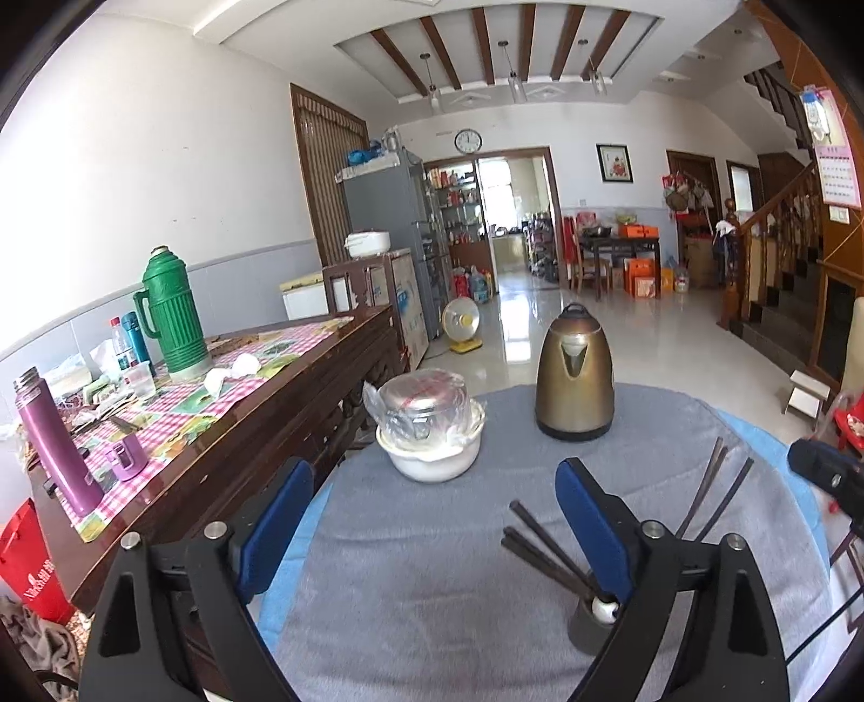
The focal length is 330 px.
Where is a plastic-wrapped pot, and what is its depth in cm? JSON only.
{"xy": [430, 432], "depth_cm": 47.0}
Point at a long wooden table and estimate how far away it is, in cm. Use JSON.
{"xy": [263, 393], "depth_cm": 47.1}
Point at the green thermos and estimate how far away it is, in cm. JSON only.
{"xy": [173, 318], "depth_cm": 57.6}
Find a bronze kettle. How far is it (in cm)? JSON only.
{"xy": [575, 377], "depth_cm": 49.5}
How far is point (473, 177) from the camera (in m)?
3.85
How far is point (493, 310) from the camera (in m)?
3.59
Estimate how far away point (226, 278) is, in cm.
142.1
